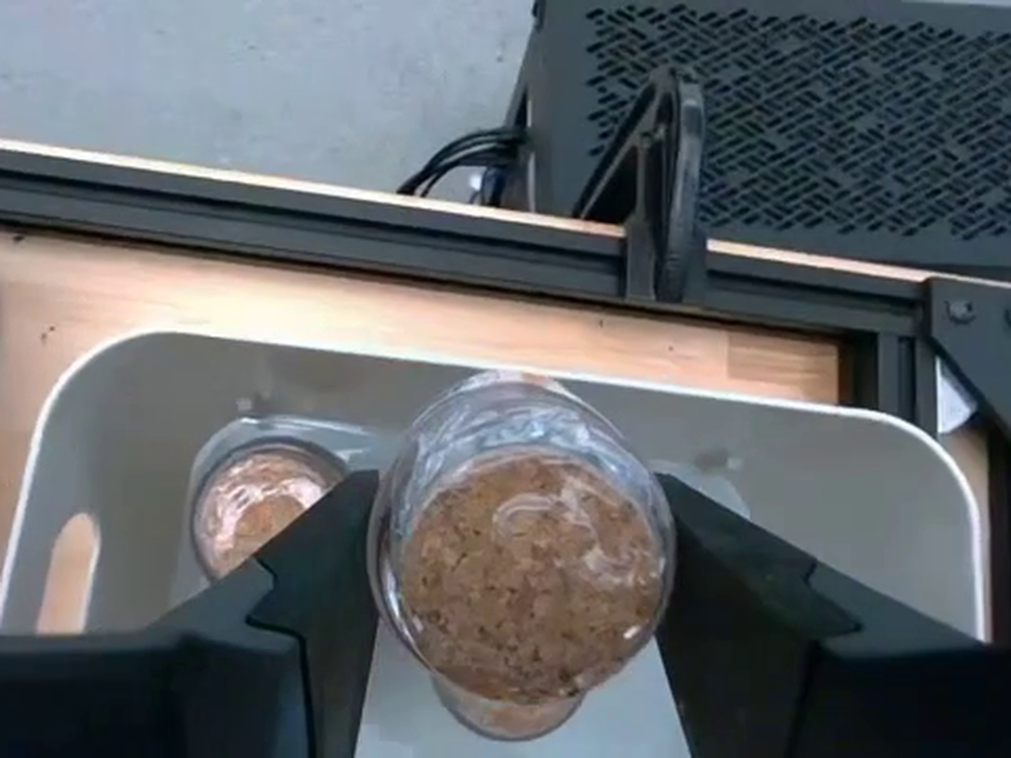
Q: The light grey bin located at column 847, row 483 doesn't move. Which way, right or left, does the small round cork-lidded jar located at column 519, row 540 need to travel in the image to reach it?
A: Right.
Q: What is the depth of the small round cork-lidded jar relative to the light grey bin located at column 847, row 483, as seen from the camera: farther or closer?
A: Closer.
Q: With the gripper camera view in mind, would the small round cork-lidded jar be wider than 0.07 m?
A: No.
